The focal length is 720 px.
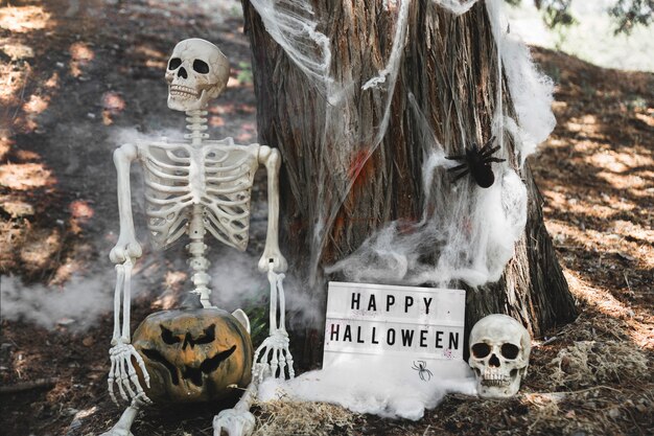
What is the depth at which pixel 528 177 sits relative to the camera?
3600mm

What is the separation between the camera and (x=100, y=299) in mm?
5000

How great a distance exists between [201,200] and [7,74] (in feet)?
11.6

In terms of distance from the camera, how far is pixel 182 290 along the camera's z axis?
16.6 ft

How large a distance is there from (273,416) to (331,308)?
1.87ft

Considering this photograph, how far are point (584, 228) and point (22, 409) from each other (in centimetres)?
378

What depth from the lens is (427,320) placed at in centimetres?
330

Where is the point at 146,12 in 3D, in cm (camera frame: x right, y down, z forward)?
(-187, -214, 752)

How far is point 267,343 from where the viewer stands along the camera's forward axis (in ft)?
10.8

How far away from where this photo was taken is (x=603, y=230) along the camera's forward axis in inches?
196

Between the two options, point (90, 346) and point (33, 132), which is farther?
point (33, 132)

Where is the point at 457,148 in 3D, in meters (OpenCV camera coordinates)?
(0.60, -0.32, 3.33)

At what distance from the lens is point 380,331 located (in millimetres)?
3316

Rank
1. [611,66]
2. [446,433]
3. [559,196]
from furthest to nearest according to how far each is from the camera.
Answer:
[611,66] > [559,196] > [446,433]

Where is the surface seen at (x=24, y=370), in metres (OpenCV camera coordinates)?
(-1.84, 0.93, 4.41)

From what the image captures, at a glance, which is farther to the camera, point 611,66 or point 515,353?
point 611,66

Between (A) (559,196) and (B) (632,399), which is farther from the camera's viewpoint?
(A) (559,196)

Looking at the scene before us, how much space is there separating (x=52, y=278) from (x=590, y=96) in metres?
5.08

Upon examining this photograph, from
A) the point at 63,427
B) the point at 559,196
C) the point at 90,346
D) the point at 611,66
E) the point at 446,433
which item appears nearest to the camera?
the point at 446,433

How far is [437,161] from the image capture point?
3307 millimetres

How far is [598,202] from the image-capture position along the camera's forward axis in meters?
5.41

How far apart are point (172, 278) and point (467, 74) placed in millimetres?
2781

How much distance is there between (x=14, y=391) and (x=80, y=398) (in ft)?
1.39
